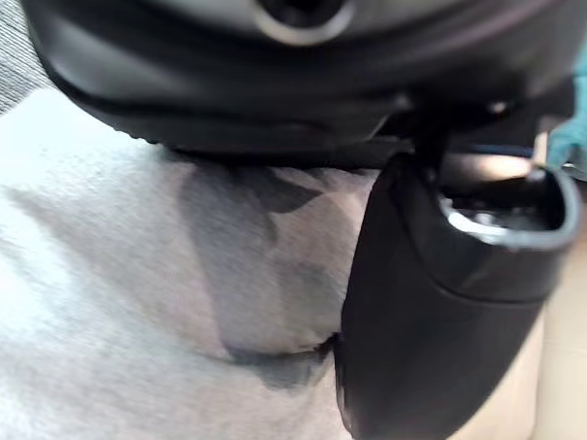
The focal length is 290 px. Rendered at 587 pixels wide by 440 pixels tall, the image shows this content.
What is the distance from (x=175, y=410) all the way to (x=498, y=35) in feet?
0.370

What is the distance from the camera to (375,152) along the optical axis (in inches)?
3.45

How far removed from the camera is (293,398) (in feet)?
0.292

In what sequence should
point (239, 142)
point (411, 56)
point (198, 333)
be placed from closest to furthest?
point (411, 56)
point (239, 142)
point (198, 333)

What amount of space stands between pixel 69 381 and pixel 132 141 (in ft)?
0.249

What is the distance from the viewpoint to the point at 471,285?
45mm

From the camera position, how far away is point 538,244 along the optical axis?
0.040 meters

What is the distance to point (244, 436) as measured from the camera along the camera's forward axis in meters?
0.085

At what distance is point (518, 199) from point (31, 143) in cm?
13.5

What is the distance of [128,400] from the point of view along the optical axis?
8.5cm

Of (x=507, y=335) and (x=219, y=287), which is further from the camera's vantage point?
(x=219, y=287)

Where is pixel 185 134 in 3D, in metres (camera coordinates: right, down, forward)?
(-0.023, -0.018, 0.063)

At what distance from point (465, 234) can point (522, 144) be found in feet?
0.069

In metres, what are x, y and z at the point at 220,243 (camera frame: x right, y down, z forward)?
(-0.023, 0.007, 0.091)

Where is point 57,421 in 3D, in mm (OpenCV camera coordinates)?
(-69, 59, 82)

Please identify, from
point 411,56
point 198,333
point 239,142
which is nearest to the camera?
point 411,56

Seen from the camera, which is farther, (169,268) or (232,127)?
(169,268)

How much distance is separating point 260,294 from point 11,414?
0.078m

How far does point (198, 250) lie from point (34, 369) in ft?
0.197

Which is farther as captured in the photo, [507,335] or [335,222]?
[335,222]

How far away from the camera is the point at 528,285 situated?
1.70 inches

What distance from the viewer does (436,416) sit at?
0.057m

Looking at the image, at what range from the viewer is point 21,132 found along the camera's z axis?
0.327ft
